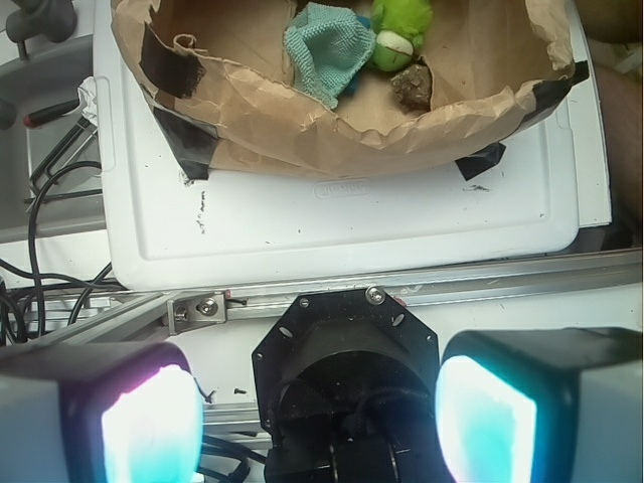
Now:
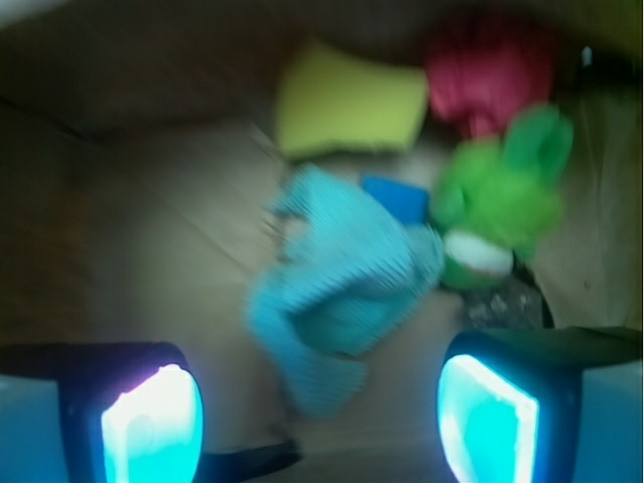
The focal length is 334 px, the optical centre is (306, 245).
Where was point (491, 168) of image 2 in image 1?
out of view
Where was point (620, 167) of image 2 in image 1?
[479, 15]
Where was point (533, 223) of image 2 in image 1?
[415, 19]
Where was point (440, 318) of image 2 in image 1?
[381, 96]
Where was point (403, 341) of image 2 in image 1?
[360, 108]
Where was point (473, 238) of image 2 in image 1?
[389, 32]
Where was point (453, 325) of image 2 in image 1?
[388, 100]
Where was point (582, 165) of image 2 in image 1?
[460, 17]
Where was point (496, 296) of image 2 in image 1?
[405, 68]
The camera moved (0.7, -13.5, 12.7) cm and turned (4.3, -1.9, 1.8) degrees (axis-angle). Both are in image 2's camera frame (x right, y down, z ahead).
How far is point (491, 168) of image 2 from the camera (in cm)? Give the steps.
Same point in image 1: out of view, so can't triangulate
Estimated depth ≈ 9.8 cm
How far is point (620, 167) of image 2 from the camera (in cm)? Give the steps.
Same point in image 1: (479, 15)
Lens distortion: too large to triangulate
Estimated depth ≈ 12.7 cm
